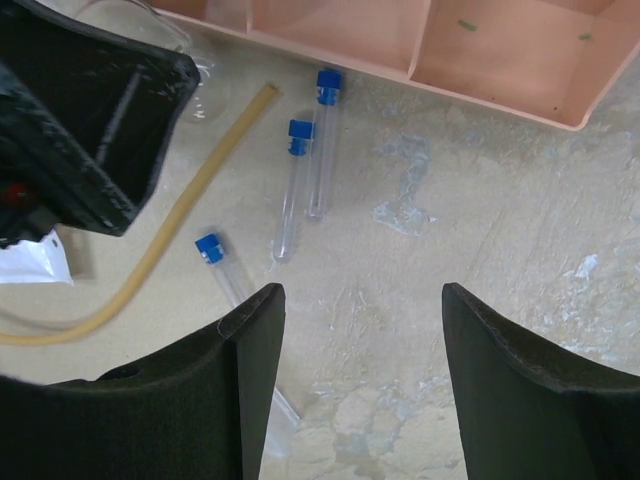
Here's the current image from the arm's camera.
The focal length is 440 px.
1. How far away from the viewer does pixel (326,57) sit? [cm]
20.5
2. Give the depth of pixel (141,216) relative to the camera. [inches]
11.5
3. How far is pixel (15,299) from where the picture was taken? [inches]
13.0
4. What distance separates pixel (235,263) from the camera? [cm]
28.6
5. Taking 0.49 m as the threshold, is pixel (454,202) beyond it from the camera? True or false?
False
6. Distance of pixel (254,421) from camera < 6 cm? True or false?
False
